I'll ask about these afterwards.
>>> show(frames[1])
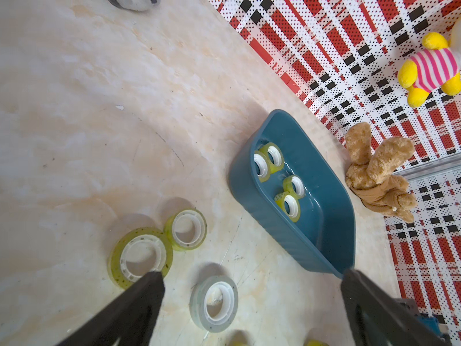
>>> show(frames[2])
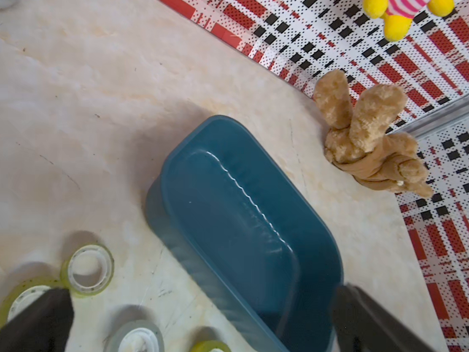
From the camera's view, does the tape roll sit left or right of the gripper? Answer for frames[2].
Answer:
left
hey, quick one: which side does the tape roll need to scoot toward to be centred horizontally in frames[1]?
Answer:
right
